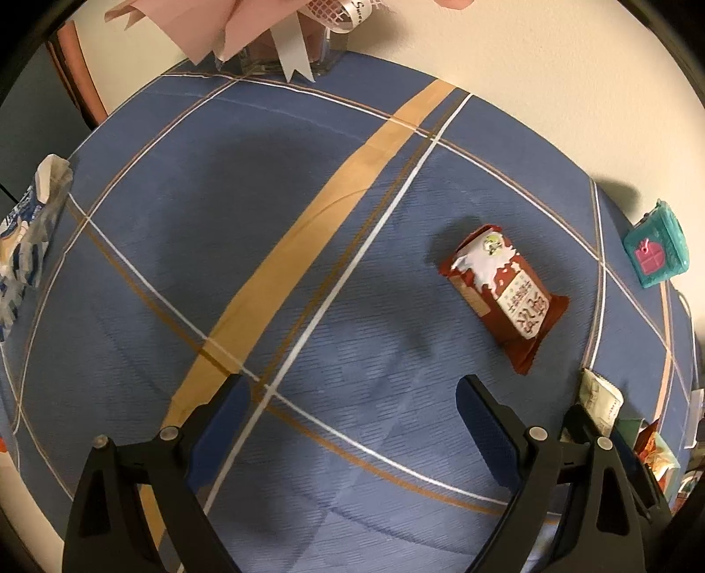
In this picture, how far from the camera is pixel [344, 402]? (in centimetres) A rough figure will do.
=> Relative to the camera, pixel [344, 402] sits at a depth of 13 cm.
Checking: how far is pixel [197, 129] from pixel [510, 149]? (in centimetres) A rough figure will do.
=> Measured point to point, pixel [197, 129] and pixel [510, 149] are 31 cm apart.
Depth difference? pixel [482, 149] vs. pixel [371, 510]. (in centimetres) A rough figure will do.
=> The front-to-back separation from pixel [371, 510] back to pixel [482, 149] is 8 cm.
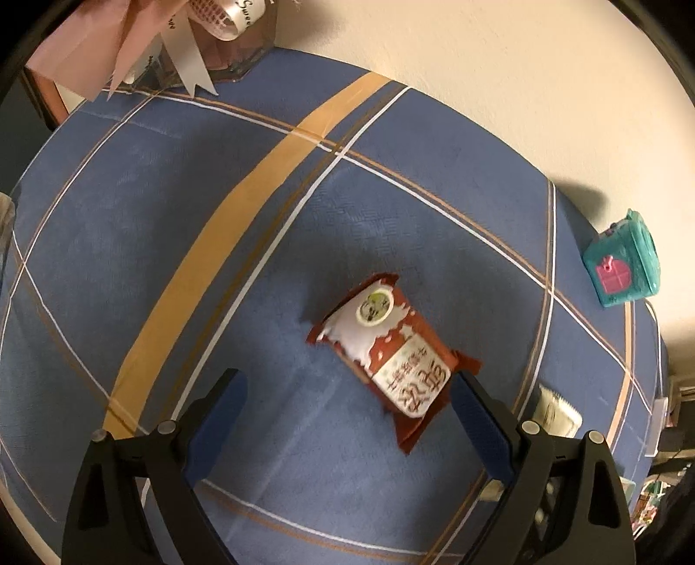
In this picture, how far from the camera is pixel [388, 123]? (in centimetres) A rough figure will do.
=> Relative to the camera, pixel [388, 123] sits at a depth of 19 cm.
Checking: how far is pixel [408, 459] from pixel [173, 176]? (in centimetres) A rough figure will do.
=> Measured point to point, pixel [408, 459] and pixel [173, 176] are 25 cm apart.
Depth difference? pixel [379, 236] vs. pixel [408, 459]. (in centimetres) A rough figure will do.
=> The front-to-back separation from pixel [408, 459] back to pixel [379, 236] is 3 cm.
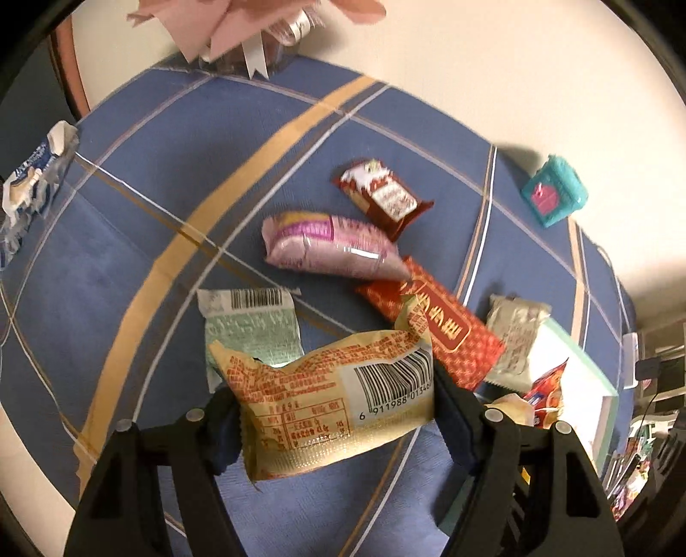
In this picture, how far from the camera is pixel [462, 154]? (in centimetres) A rough figure will do.
=> Relative to the camera, pixel [462, 154] sits at a depth of 30 cm.
Checking: how far is pixel [395, 166] from pixel [168, 218]? (in centimetres) A rough figure will do.
=> Measured point to point, pixel [395, 166] and pixel [168, 218] are 23 cm apart.
Depth difference? pixel [395, 166] vs. pixel [241, 360]. (in centimetres) A rough figure will do.
=> The front-to-back separation from pixel [241, 360] back to pixel [395, 166] is 17 cm.
